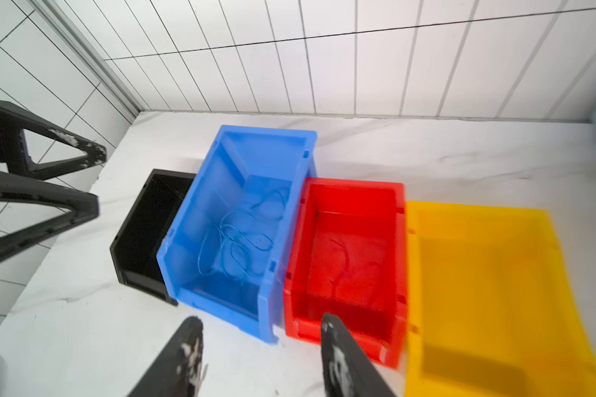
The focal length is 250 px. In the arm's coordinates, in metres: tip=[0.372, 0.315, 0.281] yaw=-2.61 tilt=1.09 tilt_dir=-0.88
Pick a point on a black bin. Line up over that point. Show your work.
Black bin: pixel (142, 233)
Going straight down, the gripper lands at: (325, 360)
Gap right in the picture ≈ -0.280 m
Gap up in the picture ≈ 0.169 m
Picture right, in the arm's axes = (cos(yaw), sin(yaw)) = (cos(-2.61), sin(-2.61)) = (-0.862, -0.507)
Picture up, in the arm's axes = (-sin(yaw), cos(yaw)) = (0.507, -0.862)
Move = gap right · picture right + gap up · picture up = -0.280 · (-0.862, -0.507) + 0.169 · (0.507, -0.862) = (0.327, -0.004) m
Goal = tip + move = (0.372, 0.315) + (0.327, -0.004) = (0.699, 0.311) m
Distance to move = √(0.327² + (-0.004)²) = 0.327 m
Already lined up (within 0.02 m)? 0.327 ≥ 0.02, so no
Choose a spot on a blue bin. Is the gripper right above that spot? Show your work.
Blue bin: pixel (222, 256)
Going straight down, the gripper lands at: (325, 360)
Gap right in the picture ≈ -0.144 m
Gap up in the picture ≈ 0.131 m
Picture right, in the arm's axes = (cos(yaw), sin(yaw)) = (cos(-2.61), sin(-2.61)) = (-0.862, -0.507)
Picture up, in the arm's axes = (-sin(yaw), cos(yaw)) = (0.507, -0.862)
Move = gap right · picture right + gap up · picture up = -0.144 · (-0.862, -0.507) + 0.131 · (0.507, -0.862) = (0.191, -0.040) m
Goal = tip + move = (0.372, 0.315) + (0.191, -0.040) = (0.563, 0.275) m
Distance to move = √(0.191² + (-0.040)²) = 0.195 m
Lined up (within 0.02 m)? 0.195 ≥ 0.02, so no
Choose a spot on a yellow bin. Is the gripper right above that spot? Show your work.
Yellow bin: pixel (501, 352)
Going straight down, the gripper lands at: (325, 360)
Gap right in the picture ≈ 0.178 m
Gap up in the picture ≈ 0.007 m
Picture right, in the arm's axes = (cos(yaw), sin(yaw)) = (cos(-2.61), sin(-2.61)) = (-0.862, -0.507)
Picture up, in the arm's axes = (-sin(yaw), cos(yaw)) = (0.507, -0.862)
Move = gap right · picture right + gap up · picture up = 0.178 · (-0.862, -0.507) + 0.007 · (0.507, -0.862) = (-0.150, -0.096) m
Goal = tip + move = (0.372, 0.315) + (-0.150, -0.096) = (0.222, 0.219) m
Distance to move = √((-0.150)² + (-0.096)²) = 0.178 m
Lined up (within 0.02 m)? 0.178 ≥ 0.02, so no
